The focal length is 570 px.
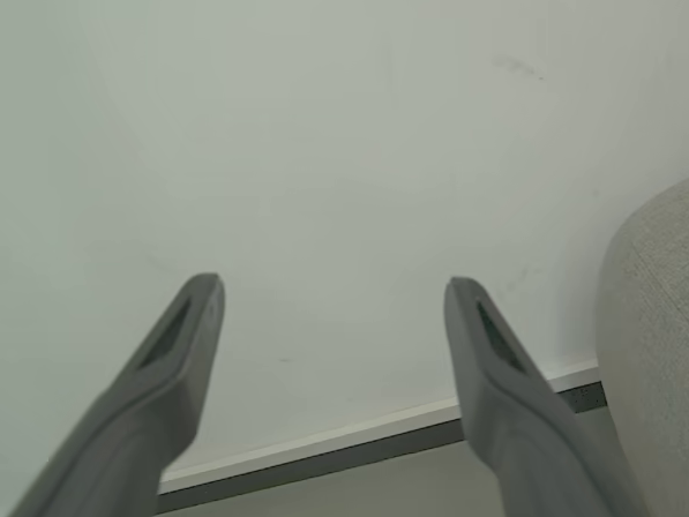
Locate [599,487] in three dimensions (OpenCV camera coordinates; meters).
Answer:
(0.031, 0.028, 0.069)

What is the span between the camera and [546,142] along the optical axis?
546 mm

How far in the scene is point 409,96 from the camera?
53.3cm

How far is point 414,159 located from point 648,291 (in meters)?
0.26

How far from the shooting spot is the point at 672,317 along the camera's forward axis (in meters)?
0.34

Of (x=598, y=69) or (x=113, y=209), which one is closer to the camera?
(x=598, y=69)

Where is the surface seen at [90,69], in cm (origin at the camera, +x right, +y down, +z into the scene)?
(-24.7, -18.3, 54.2)

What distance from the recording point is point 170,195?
60.0cm

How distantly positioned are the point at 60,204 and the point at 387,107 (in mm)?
370

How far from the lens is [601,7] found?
19.08 inches

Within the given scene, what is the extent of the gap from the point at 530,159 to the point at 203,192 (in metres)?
0.34

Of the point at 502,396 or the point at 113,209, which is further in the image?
the point at 113,209

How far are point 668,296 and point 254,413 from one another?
0.54m

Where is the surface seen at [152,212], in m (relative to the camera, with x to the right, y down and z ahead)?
(-0.210, -0.050, 0.611)

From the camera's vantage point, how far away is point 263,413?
74.6cm

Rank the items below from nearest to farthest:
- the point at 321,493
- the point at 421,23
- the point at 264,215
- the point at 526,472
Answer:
the point at 526,472 < the point at 421,23 < the point at 264,215 < the point at 321,493

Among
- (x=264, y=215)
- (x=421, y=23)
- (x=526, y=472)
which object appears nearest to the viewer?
(x=526, y=472)

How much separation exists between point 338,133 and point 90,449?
0.51 meters

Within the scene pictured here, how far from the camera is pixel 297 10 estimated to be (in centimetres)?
50.4

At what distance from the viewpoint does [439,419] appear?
2.339ft

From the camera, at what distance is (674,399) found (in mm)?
325

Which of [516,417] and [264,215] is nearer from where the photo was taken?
[516,417]

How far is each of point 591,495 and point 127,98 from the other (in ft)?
1.88
